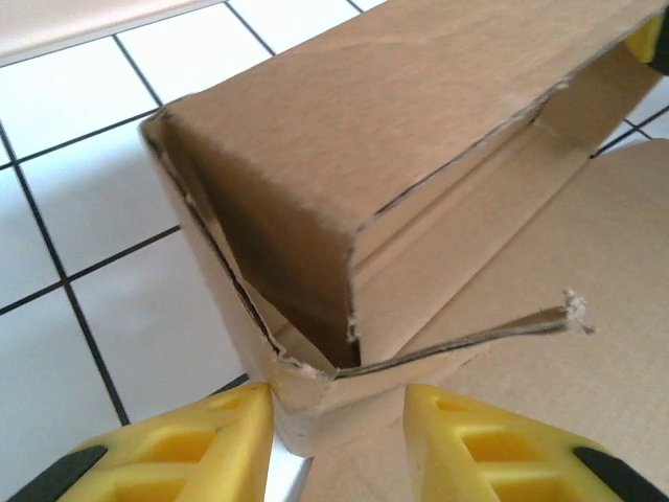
- What is the depth value of pixel column 618, row 233? Reply in plain English.
- The camera is separated from pixel column 618, row 233 by 26.8 centimeters.
- how far between pixel column 226, row 332 and pixel column 624, row 261
Reply in plain English.
- From pixel column 226, row 332 to pixel column 624, row 261 it is 24.5 centimeters.
- Which of these is closer to the viewer: pixel column 579, row 413 or pixel column 458, row 431? Reply in plain English.
- Between pixel column 579, row 413 and pixel column 458, row 431, the lens is nearest to pixel column 458, row 431.
- What depth does the camera see pixel column 226, row 332 at? Reply in plain English.
- The distance from the camera to pixel column 226, row 332 is 21.8 centimeters.
- Which object, pixel column 430, row 396 or pixel column 624, row 261, has more distance to the camera? Reply in plain English.
- Given pixel column 430, row 396 and pixel column 624, row 261, the farther one from the lens is pixel column 624, row 261.
- Determine the distance from pixel column 430, row 396 to pixel column 89, row 277. Reply in plain English.
- The vector from pixel column 430, row 396 to pixel column 89, row 277 has a length of 21.3 centimeters.
- what's the real distance pixel column 579, row 413 to pixel column 618, row 233
Reply in plain English.
- Measured in 3D, the distance from pixel column 579, row 413 to pixel column 618, row 233 is 12.7 centimeters.
- Tell me the distance from the viewpoint to pixel column 89, row 277. Reply in plain English.
- The z-distance from the camera to pixel column 89, row 277 is 22.8 centimeters.
